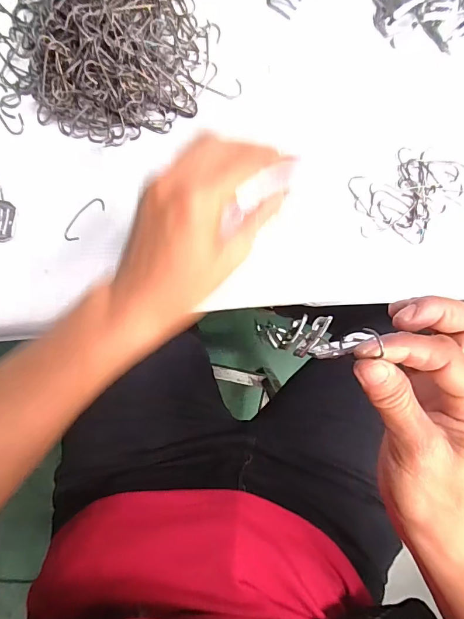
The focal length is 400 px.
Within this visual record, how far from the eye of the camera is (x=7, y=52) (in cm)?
31.6

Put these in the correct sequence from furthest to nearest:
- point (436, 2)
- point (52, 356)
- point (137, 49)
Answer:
1. point (436, 2)
2. point (137, 49)
3. point (52, 356)

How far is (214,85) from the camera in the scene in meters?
0.33

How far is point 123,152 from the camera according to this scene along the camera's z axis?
0.32 meters

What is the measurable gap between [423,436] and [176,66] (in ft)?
1.01

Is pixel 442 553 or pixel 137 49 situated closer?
pixel 442 553

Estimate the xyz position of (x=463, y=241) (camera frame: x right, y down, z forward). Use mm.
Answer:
(192, -56, 337)

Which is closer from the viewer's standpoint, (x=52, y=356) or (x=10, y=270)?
(x=52, y=356)

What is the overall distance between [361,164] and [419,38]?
0.11 m

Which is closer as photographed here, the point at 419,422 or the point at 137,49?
the point at 419,422

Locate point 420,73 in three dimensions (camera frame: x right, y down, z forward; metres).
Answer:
(0.152, -0.189, 0.333)

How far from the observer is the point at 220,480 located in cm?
32.6

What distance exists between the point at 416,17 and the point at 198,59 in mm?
179

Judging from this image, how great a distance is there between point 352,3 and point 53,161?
0.878ft

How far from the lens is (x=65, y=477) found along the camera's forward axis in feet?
1.22

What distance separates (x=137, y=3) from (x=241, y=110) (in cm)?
10.4

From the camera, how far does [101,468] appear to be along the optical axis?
0.36 metres

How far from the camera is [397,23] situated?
331 millimetres

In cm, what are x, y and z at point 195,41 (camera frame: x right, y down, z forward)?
(-2.8, -20.8, 32.2)

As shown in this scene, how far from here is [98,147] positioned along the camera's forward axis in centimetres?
32.0

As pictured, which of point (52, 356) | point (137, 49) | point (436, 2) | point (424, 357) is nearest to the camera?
point (424, 357)

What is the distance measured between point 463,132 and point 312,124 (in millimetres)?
126
